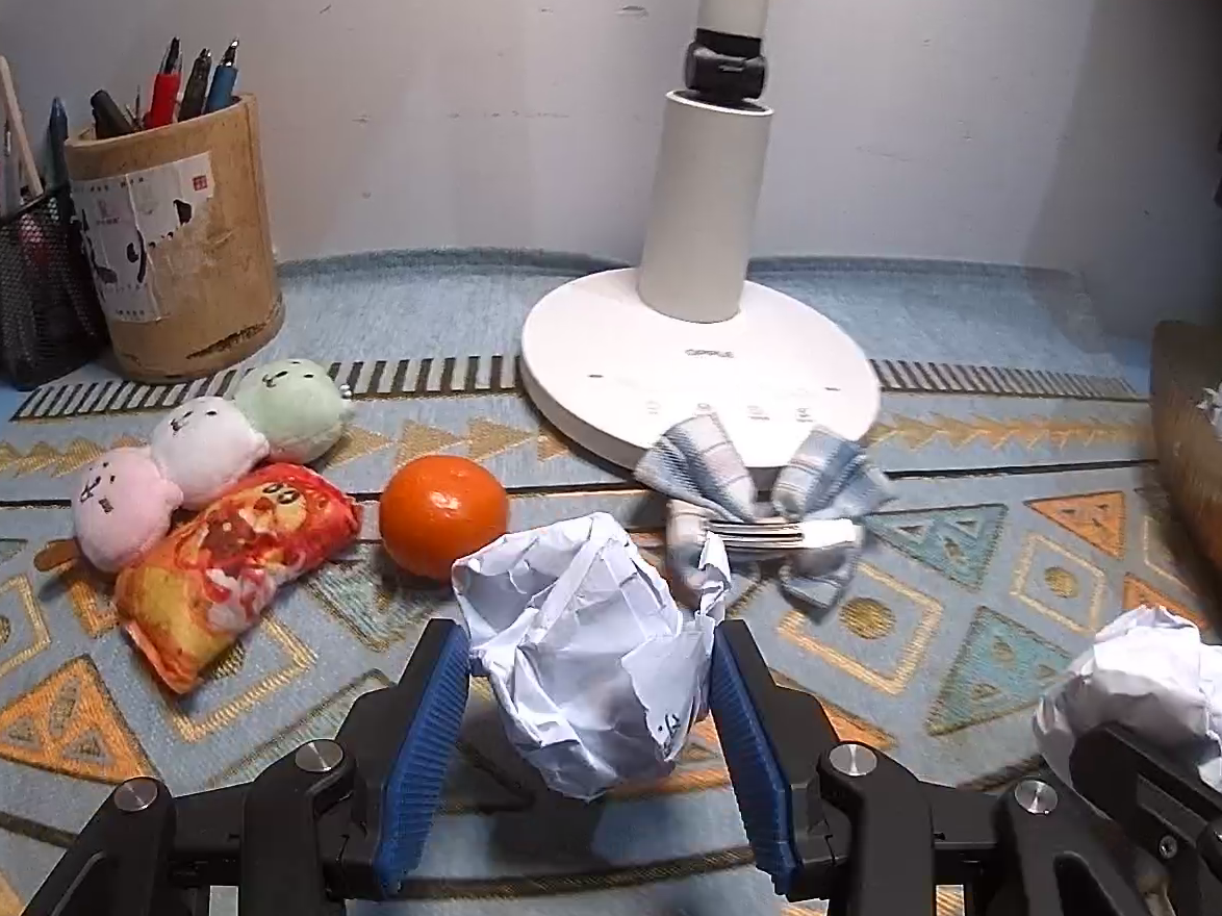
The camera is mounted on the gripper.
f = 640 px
Would the crumpled white paper ball near (590, 662) go between two walls 2.7 inches apart? Reply YES or NO. YES
Where along the depth axis is the crumpled white paper ball near (590, 662), counting from the camera? Reply in plain English. Along the camera's viewing axis, the crumpled white paper ball near (590, 662) is 4.2 inches out.
Which is farther out, the plaid bow clip near (762, 511) or the snack bag near (236, 574)? Reply in plain English. From the camera's viewpoint, the farther of the plaid bow clip near (762, 511) and the snack bag near (236, 574) is the plaid bow clip.
